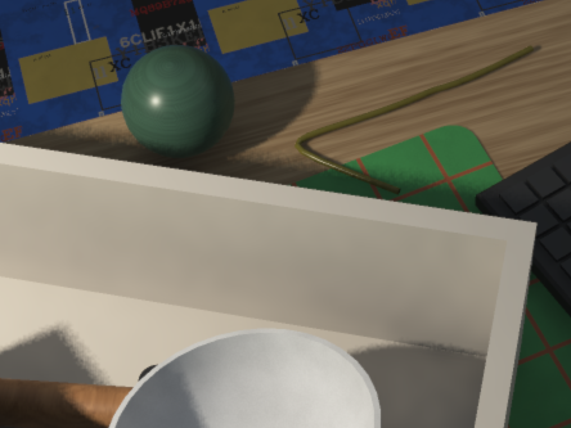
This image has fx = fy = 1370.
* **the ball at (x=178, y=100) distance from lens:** 78.1 centimetres
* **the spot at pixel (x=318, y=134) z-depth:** 83.0 centimetres
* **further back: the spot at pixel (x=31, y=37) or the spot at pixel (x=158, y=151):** The spot at pixel (x=31, y=37)
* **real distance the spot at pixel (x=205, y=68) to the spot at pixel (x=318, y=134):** 8.4 centimetres
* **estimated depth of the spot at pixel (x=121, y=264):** 74.4 centimetres
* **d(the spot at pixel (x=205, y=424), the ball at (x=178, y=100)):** 19.4 centimetres
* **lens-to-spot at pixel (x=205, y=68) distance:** 79.1 centimetres
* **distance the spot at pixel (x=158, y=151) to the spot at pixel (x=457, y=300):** 21.1 centimetres
